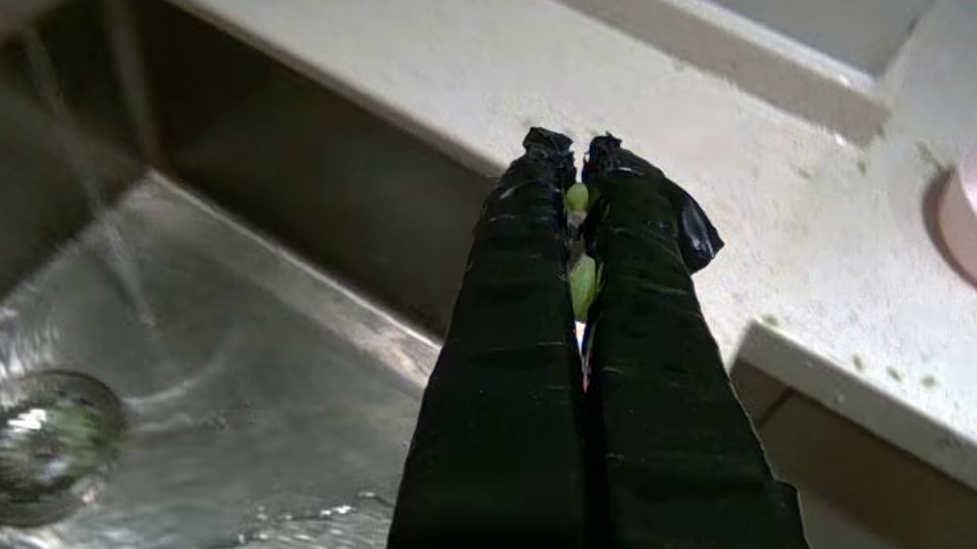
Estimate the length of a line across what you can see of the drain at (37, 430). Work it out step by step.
Actual size ≈ 11.0 cm
Edges: (37, 373), (37, 524)
Size in pixels = 524 - 373 = 151 px
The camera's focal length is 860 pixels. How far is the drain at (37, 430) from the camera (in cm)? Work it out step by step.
Depth = focal length × actual size / size in pixels = 860 × 11.0 / 151 = 62.6 cm
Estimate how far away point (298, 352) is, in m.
0.664
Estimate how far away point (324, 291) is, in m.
0.695
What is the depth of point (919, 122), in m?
0.601
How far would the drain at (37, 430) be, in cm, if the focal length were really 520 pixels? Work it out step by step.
Depth = focal length × actual size / size in pixels = 520 × 11.0 / 151 = 37.9 cm
